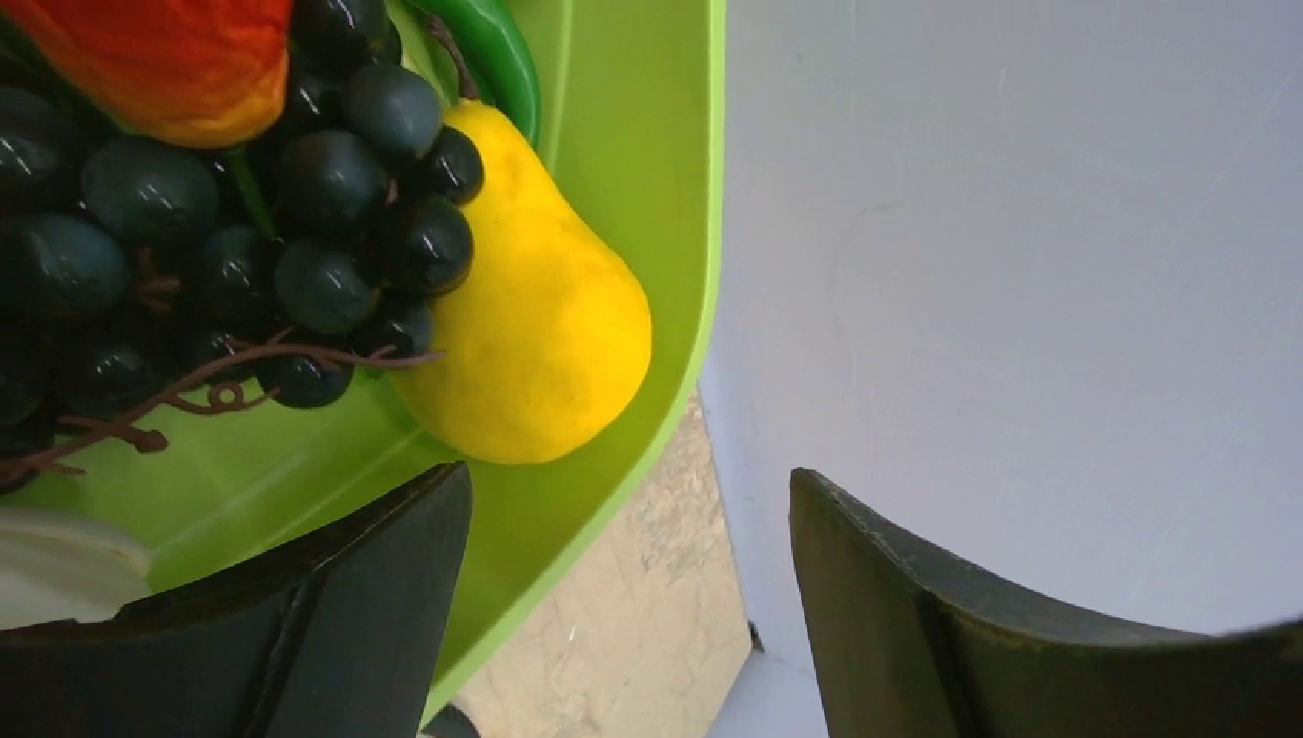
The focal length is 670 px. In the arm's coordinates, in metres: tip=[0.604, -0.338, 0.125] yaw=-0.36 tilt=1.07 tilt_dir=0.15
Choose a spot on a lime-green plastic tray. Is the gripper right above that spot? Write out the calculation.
Lime-green plastic tray: at (269, 469)
Spot straight below the gripper: (514, 441)
Error right in the picture ≈ -0.031 m
Error up in the picture ≈ -0.012 m
Picture right, in the arm's axes = (cos(yaw), sin(yaw)) = (cos(-0.36), sin(-0.36)) = (0.936, -0.352)
Picture up, in the arm's axes = (-sin(yaw), cos(yaw)) = (0.352, 0.936)
Move = error right · picture right + error up · picture up = -0.031 · (0.936, -0.352) + (-0.012) · (0.352, 0.936) = (-0.033, 0.000) m
New position = tip + move = (0.604, -0.338) + (-0.033, 0.000) = (0.571, -0.338) m
Length of the move = √((-0.033)² + 0.000²) = 0.033 m
Lined up (within 0.02 m)? 0.033 ≥ 0.02, so no
